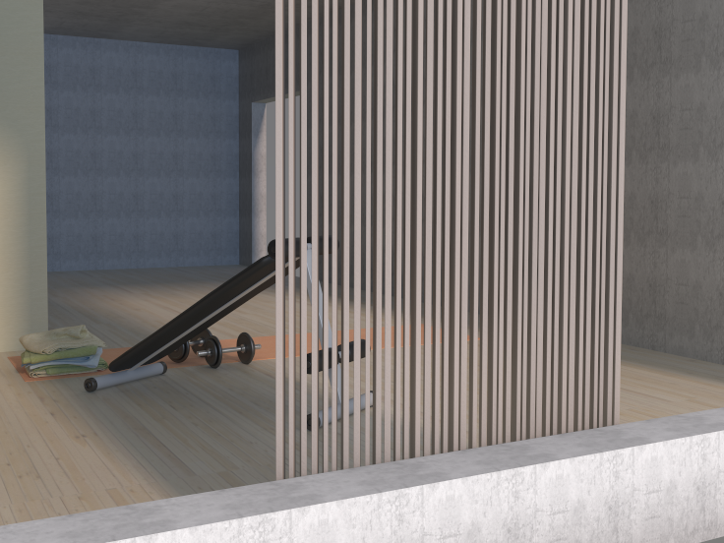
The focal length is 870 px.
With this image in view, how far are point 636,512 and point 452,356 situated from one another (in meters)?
0.66

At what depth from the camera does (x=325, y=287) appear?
2.11 meters

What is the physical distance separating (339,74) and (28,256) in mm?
4385

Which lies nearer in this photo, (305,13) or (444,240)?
(305,13)

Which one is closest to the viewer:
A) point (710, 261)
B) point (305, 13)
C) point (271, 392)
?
point (305, 13)

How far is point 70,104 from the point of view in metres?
10.2

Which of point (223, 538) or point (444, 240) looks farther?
point (444, 240)

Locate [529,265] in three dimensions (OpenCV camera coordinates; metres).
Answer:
(0.47, -0.02, 2.44)

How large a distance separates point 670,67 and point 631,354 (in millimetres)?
1683

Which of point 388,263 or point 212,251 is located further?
point 212,251

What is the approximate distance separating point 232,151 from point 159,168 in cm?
98

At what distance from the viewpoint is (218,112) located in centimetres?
1103

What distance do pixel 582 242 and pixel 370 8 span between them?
913 mm

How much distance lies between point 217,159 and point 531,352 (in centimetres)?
910

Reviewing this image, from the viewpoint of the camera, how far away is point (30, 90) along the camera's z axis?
5.04 meters

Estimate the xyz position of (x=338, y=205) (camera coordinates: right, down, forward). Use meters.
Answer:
(-0.23, -0.67, 8.79)

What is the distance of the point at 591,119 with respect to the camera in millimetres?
2477

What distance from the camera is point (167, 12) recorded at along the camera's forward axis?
8.75 metres

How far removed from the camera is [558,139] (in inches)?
95.4

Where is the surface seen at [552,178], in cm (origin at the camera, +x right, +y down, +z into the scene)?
(53, -26, 242)

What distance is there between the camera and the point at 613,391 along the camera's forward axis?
262 centimetres

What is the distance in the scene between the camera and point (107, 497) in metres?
2.70

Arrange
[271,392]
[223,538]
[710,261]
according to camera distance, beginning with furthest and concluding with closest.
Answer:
1. [710,261]
2. [271,392]
3. [223,538]
